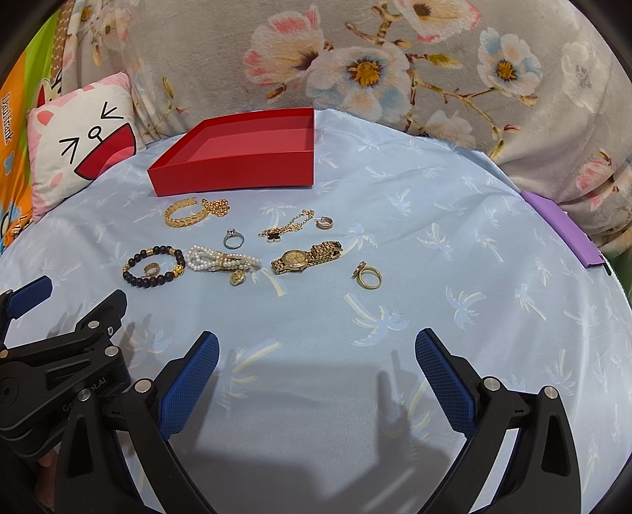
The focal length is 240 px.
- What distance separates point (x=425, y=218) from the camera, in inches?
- Depth: 10.9 inches.
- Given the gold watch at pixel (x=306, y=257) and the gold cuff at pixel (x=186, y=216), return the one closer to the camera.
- The gold watch, it seems.
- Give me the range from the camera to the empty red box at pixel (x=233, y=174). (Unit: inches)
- Approximately 11.3 inches.
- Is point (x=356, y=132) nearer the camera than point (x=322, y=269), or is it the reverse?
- Point (x=322, y=269) is closer to the camera.
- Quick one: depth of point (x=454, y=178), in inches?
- The camera is 13.5 inches from point (x=454, y=178).
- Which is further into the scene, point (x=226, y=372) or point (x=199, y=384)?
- That would be point (x=226, y=372).
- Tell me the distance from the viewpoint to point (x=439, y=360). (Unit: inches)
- Depth: 3.4 inches.
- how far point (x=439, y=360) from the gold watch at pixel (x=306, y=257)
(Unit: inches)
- 5.6 inches
